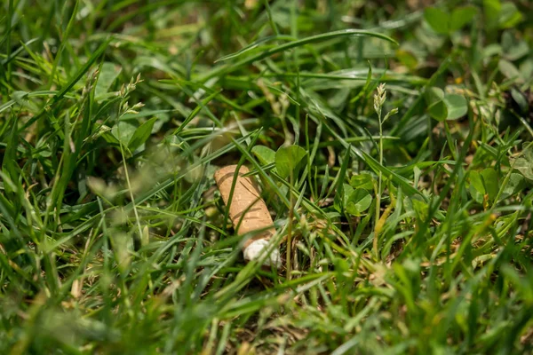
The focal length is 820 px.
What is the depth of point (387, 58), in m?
0.248
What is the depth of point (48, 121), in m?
0.214
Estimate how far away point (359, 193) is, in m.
0.202
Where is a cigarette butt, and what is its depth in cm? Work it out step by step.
Location: (248, 212)
Endpoints: (226, 166), (276, 266)
Apparent span = √((276 - 226)² + (266 - 166)²) = 112 px
True span ≈ 2.7 cm
Depth = focal length · true span / apparent span = 820 · 2.7 / 112 = 19.8 cm
